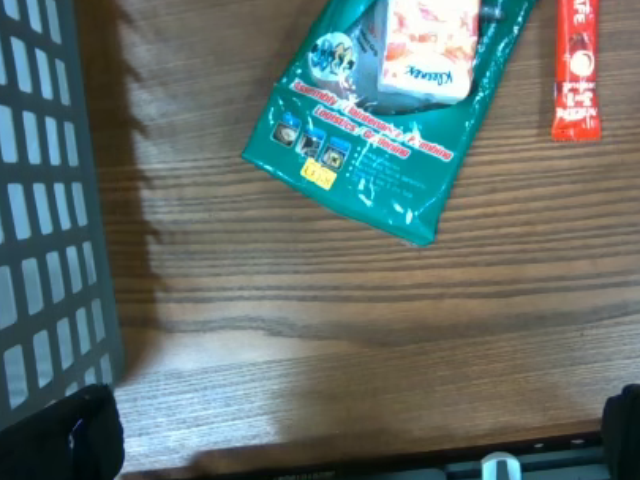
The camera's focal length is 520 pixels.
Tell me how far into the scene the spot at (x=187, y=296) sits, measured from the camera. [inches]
14.8 inches.
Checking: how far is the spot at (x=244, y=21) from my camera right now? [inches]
13.8 inches.
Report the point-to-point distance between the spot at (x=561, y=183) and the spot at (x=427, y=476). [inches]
8.8 inches.
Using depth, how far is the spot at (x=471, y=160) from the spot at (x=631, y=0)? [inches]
6.0 inches.
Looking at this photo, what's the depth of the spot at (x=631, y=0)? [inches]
12.8 inches.
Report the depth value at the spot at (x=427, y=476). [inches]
13.7 inches.
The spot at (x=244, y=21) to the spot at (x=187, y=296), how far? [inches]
7.7 inches.
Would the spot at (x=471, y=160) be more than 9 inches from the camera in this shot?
Yep.
